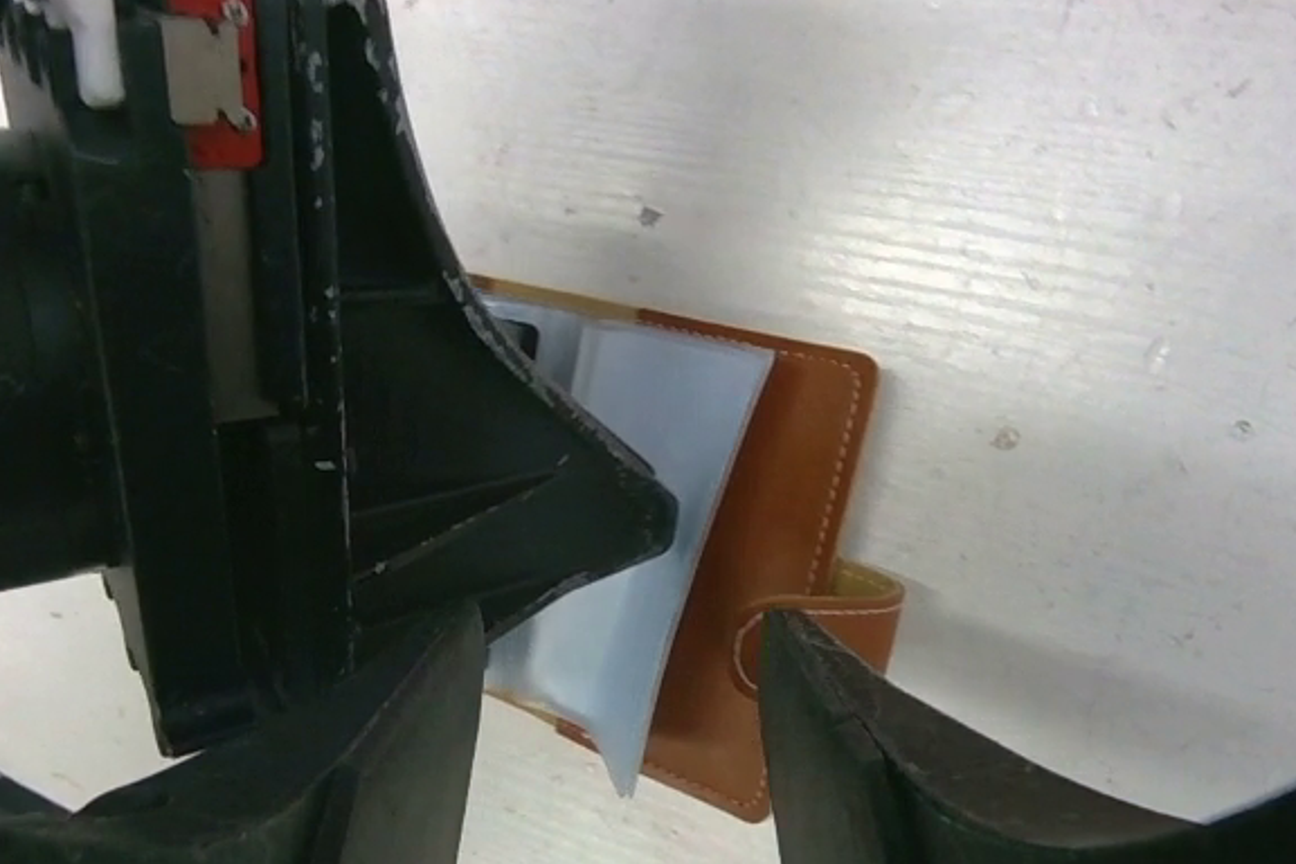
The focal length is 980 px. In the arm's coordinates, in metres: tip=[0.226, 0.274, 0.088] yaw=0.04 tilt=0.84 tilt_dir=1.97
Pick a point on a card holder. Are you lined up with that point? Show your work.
Card holder: pixel (772, 565)
Spot straight below the gripper: (744, 553)
Gap right in the image: about 0.007 m
Gap up in the image: about -0.002 m
Image right, in the arm's axes = (cos(yaw), sin(yaw)) = (cos(0.04), sin(0.04)) = (0.999, 0.040)
Image up, in the arm's axes = (-sin(yaw), cos(yaw)) = (-0.040, 0.999)
Move = gap right * image right + gap up * image up = 0.007 * (0.999, 0.040) + (-0.002) * (-0.040, 0.999) = (0.007, -0.002) m
New position = tip + move = (0.226, 0.274) + (0.007, -0.002) = (0.233, 0.272) m
Length of the move = sqrt(0.007^2 + (-0.002)^2) = 0.007 m
Lined up (within 0.02 m)? 0.007 < 0.02, so yes
